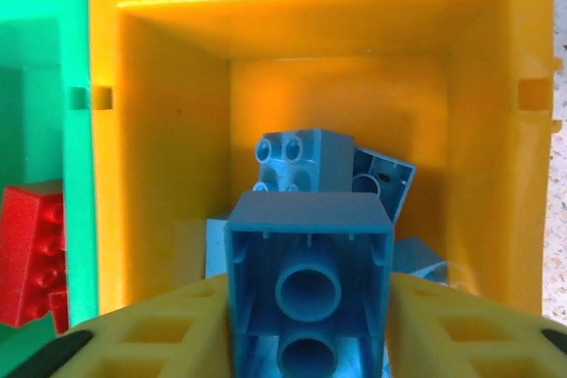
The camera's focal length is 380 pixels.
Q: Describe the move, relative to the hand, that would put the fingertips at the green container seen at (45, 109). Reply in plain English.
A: In the tool frame, the green container seen at (45, 109) is offset from the fingertips by 14.3 cm left, 0.4 cm up and 12.1 cm forward.
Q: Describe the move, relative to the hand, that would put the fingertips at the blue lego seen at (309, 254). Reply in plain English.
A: In the tool frame, the blue lego seen at (309, 254) is offset from the fingertips by 0.1 cm left, 2.1 cm up and 1.0 cm back.
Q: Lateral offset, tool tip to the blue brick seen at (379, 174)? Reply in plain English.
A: The lateral move that lines the hand up with the blue brick seen at (379, 174) is 2.6 cm right.
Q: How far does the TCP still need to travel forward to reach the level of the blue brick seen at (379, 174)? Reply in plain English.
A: In the gripper's forward direction, the gap from the tips to the blue brick seen at (379, 174) measures 6.0 cm.
